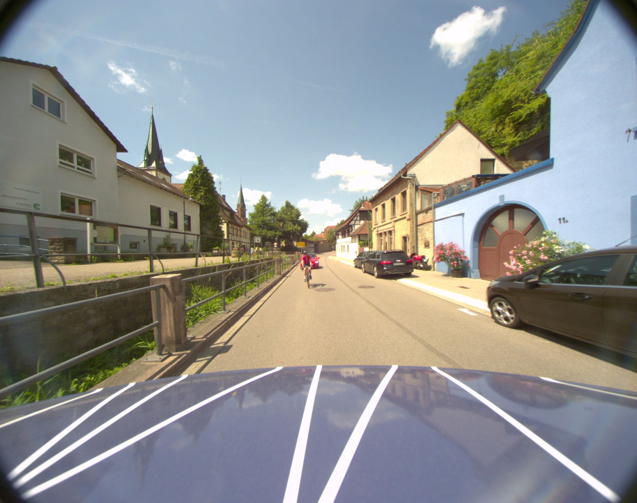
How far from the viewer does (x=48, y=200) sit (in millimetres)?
11880

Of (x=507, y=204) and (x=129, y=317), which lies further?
(x=507, y=204)

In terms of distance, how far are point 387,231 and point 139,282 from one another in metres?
19.1

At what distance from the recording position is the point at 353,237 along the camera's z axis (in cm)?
3440

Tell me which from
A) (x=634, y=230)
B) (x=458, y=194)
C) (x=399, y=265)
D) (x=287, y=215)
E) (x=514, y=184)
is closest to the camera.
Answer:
(x=634, y=230)

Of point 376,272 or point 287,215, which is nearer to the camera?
point 376,272

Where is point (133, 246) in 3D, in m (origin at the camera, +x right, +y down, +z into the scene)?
(-14.99, -0.61, 18.00)

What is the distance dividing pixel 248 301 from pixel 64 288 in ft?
13.2

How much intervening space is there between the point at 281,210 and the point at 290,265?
41.5m

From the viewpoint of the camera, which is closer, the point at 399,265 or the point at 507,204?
the point at 507,204

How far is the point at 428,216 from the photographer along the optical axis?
1425 centimetres

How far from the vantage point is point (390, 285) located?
1006cm

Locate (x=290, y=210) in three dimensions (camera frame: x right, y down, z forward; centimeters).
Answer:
(-819, -1190, 6160)

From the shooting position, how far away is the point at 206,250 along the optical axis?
28351 mm

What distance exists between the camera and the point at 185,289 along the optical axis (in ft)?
12.2

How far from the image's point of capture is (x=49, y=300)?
9.82 ft

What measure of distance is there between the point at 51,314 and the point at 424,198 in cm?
1746

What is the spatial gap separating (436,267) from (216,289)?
12.0 meters

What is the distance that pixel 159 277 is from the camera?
5372mm

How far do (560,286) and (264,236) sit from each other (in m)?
54.8

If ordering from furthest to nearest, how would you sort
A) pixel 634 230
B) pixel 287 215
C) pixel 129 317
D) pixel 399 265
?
pixel 287 215
pixel 399 265
pixel 634 230
pixel 129 317

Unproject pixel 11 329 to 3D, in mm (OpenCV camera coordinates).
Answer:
(-3450, 842, 2505)

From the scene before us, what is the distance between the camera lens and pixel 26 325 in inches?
104
